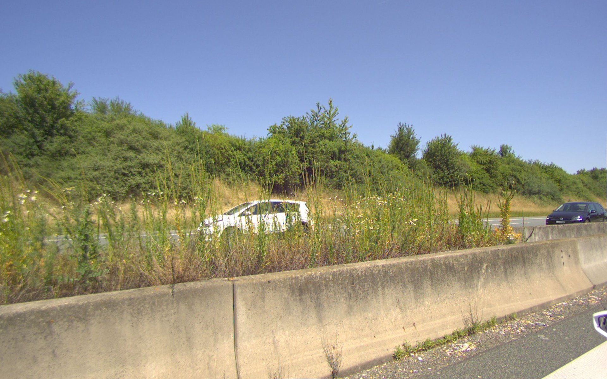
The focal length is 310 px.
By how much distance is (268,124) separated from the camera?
3114 cm

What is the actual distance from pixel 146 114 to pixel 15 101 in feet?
30.2

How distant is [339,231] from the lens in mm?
4217

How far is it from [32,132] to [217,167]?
12.7 metres

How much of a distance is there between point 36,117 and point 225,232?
84.5 feet

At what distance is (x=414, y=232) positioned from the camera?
3845mm

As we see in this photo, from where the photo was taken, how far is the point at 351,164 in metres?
32.4

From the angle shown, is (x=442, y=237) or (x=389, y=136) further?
(x=389, y=136)

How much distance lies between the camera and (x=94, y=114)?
24.0 m

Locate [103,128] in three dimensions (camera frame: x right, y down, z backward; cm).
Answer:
(-1540, -463, -2368)

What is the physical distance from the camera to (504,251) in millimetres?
4210

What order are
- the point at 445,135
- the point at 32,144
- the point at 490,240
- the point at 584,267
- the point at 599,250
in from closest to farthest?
the point at 490,240 < the point at 584,267 < the point at 599,250 < the point at 32,144 < the point at 445,135

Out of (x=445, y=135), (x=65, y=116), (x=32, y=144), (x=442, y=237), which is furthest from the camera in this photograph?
(x=445, y=135)

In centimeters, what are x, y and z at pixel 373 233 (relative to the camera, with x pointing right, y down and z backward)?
(75, 44, -341)

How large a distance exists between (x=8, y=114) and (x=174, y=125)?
11014 millimetres

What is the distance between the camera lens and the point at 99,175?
21017 mm

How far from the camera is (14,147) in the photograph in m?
20.5

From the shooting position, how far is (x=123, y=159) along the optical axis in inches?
899

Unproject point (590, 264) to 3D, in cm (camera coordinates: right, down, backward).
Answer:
(509, 125, -556)

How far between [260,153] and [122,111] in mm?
11741

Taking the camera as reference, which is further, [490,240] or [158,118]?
[158,118]

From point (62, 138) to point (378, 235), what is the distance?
25.6 m
